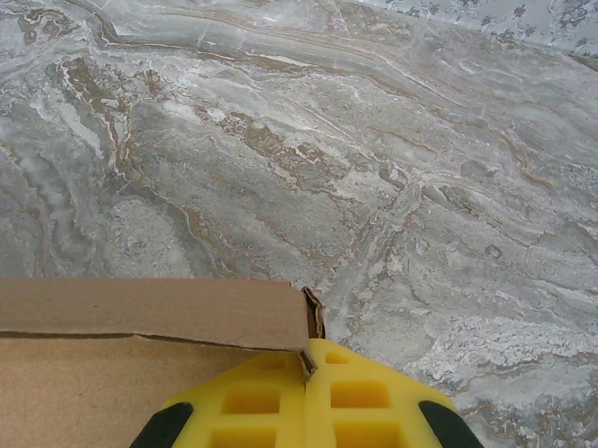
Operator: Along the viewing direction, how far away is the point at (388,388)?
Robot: 6.8 cm
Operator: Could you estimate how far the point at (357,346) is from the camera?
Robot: 26.2 cm
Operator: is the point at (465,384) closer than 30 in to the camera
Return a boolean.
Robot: true
